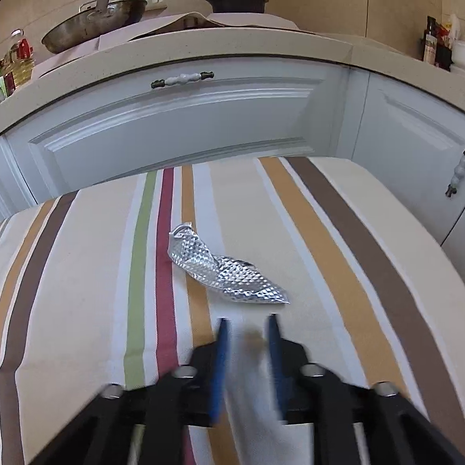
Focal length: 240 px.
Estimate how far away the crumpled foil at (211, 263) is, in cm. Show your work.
True size ≈ 7.7 cm
Endpoints: (169, 237), (274, 304)
Size in the image = sqrt((274 - 169)^2 + (304 - 237)^2) = 125 px
Depth = focal length * true size / size in the image = 240 * 7.7 / 125 = 14.8 cm
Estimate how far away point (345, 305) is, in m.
0.14
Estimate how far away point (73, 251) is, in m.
0.17
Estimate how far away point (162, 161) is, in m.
0.47
